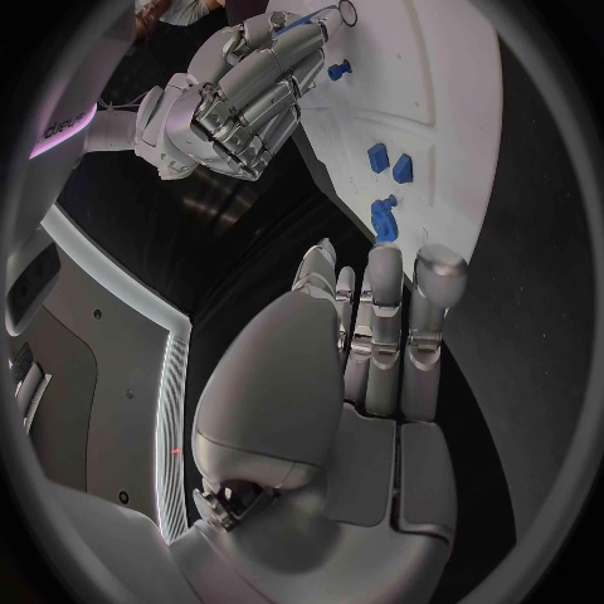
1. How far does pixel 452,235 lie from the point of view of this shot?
122 millimeters
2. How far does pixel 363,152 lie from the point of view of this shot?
187 millimeters
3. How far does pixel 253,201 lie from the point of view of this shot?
877 millimeters
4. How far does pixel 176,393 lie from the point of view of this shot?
1164 millimeters
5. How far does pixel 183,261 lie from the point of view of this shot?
973 millimeters
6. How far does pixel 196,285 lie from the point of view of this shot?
1173 millimeters
